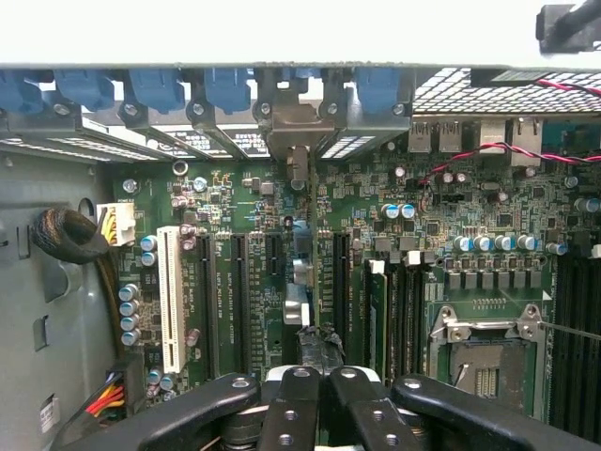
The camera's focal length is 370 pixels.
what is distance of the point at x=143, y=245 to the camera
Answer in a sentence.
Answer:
As far as I can tell, the point at x=143, y=245 is 8.5 inches from the camera.
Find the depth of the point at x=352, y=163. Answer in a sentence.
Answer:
The point at x=352, y=163 sits 8.8 inches from the camera.
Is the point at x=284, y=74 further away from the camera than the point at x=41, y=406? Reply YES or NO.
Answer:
NO.
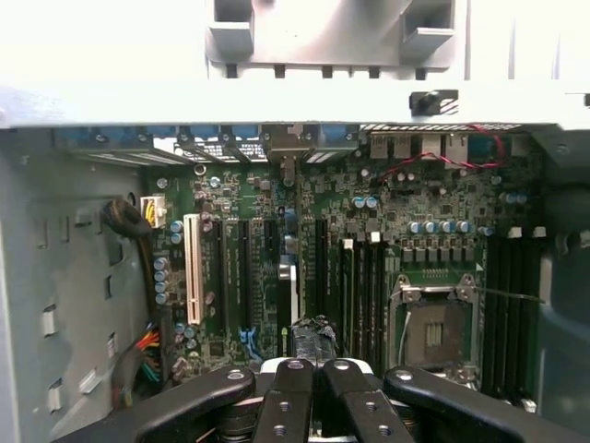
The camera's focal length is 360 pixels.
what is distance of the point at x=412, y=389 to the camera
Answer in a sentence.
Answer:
As far as I can tell, the point at x=412, y=389 is 3.8 inches from the camera.
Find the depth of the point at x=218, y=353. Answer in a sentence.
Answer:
The point at x=218, y=353 sits 11.9 inches from the camera.
